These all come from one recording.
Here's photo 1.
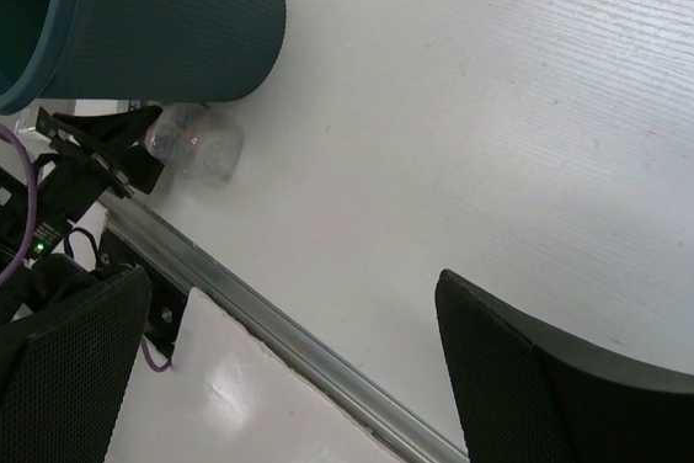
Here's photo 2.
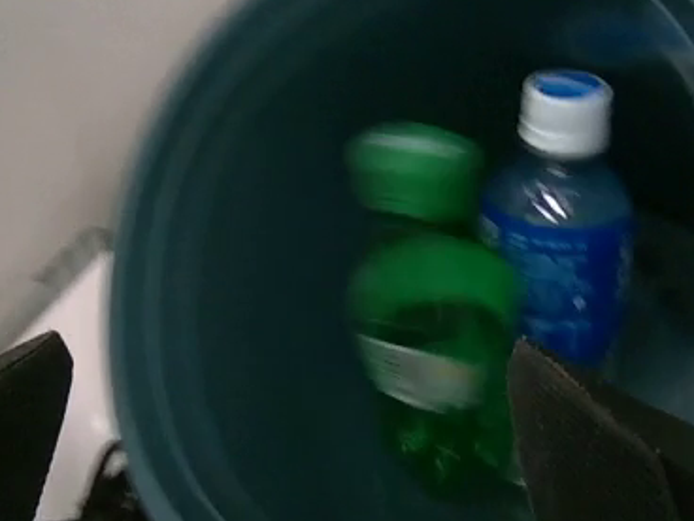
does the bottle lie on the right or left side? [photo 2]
right
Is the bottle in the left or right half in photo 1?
left
